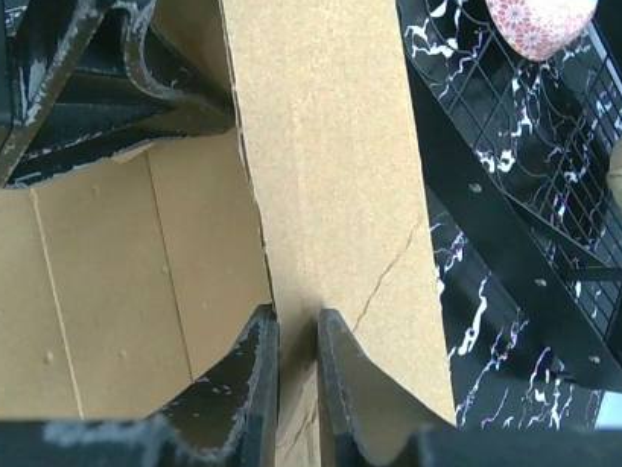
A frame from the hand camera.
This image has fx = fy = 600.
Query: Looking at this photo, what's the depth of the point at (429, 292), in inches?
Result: Approximately 7 inches
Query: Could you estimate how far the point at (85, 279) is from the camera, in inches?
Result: Approximately 11 inches
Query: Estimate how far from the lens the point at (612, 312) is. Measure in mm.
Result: Approximately 555 millimeters
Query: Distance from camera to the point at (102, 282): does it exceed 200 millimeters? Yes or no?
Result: Yes
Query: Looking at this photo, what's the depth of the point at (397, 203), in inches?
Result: Approximately 6 inches
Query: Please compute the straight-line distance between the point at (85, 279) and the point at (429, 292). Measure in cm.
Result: Approximately 18 centimeters
